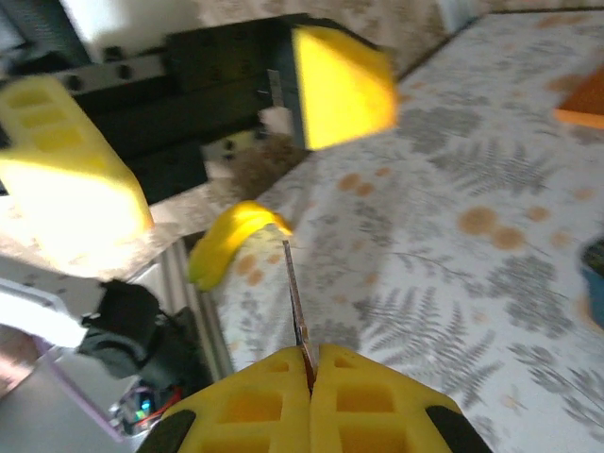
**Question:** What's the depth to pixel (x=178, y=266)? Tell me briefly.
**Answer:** Along the camera's viewing axis, pixel (x=178, y=266) is 0.667 m out.

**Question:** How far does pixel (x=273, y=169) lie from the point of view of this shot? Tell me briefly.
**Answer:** In camera coordinates, pixel (x=273, y=169) has a depth of 0.758 m.

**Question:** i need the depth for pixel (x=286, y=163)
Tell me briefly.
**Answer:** Pixel (x=286, y=163) is at a depth of 0.765 m.

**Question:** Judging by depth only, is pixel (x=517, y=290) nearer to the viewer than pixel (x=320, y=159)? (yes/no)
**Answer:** yes

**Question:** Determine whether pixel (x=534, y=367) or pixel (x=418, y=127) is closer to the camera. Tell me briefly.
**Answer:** Weighing pixel (x=534, y=367) against pixel (x=418, y=127) for camera distance, the nearer is pixel (x=534, y=367).

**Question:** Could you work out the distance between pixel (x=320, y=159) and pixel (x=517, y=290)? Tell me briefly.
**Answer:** A straight line from pixel (x=320, y=159) to pixel (x=517, y=290) would be 0.411 m long.

